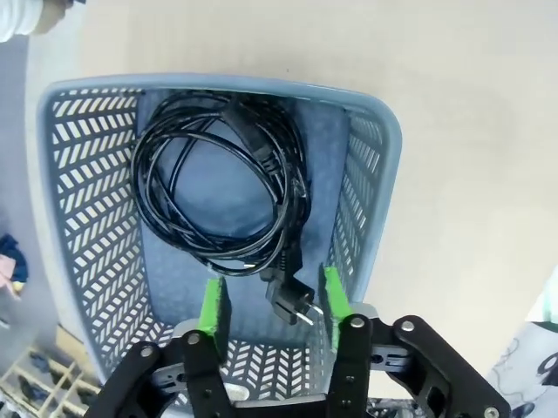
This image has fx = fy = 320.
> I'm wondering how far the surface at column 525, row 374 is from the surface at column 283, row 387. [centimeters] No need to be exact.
About 196 centimeters.
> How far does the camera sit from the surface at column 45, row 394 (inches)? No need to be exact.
About 72 inches.
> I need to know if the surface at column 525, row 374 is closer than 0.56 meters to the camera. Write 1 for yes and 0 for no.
0
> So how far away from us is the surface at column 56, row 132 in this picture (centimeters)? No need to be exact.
About 18 centimeters.
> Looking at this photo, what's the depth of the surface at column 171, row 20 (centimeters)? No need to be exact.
About 24 centimeters.
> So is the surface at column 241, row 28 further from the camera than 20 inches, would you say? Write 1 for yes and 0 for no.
0
